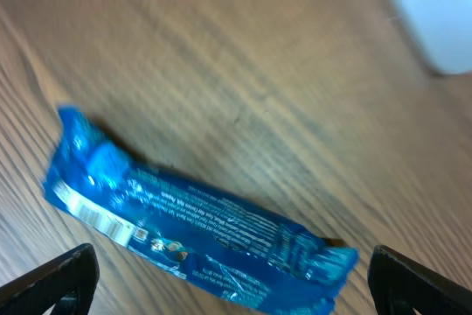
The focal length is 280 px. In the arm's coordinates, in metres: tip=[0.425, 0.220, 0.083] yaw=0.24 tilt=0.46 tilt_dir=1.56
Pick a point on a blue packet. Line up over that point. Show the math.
Blue packet: at (227, 245)
Spot straight below the gripper: (218, 220)
Offset right in the image ~ 0.006 m
Offset up in the image ~ -0.014 m
Image right, in the arm's axes = (cos(yaw), sin(yaw)) = (cos(0.24), sin(0.24)) = (0.971, 0.238)
Image up, in the arm's axes = (-sin(yaw), cos(yaw)) = (-0.238, 0.971)
Move = offset right * image right + offset up * image up = 0.006 * (0.971, 0.238) + (-0.014) * (-0.238, 0.971) = (0.009, -0.012) m
New position = tip + move = (0.425, 0.220) + (0.009, -0.012) = (0.434, 0.208) m
Length of the move = sqrt(0.009**2 + (-0.012)**2) = 0.015 m
Lined up before moving (within 0.02 m)? 0.015 < 0.02, so yes
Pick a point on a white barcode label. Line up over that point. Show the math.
White barcode label: at (118, 228)
Spot straight below the gripper: (218, 220)
Offset right in the image ~ -0.054 m
Offset up in the image ~ -0.004 m
Image right, in the arm's axes = (cos(yaw), sin(yaw)) = (cos(0.24), sin(0.24)) = (0.971, 0.238)
Image up, in the arm's axes = (-sin(yaw), cos(yaw)) = (-0.238, 0.971)
Move = offset right * image right + offset up * image up = -0.054 * (0.971, 0.238) + (-0.004) * (-0.238, 0.971) = (-0.051, -0.017) m
New position = tip + move = (0.425, 0.220) + (-0.051, -0.017) = (0.374, 0.203) m
Length of the move = sqrt((-0.051)**2 + (-0.017)**2) = 0.054 m
Lined up before moving (within 0.02 m)? 0.054 >= 0.02, so no
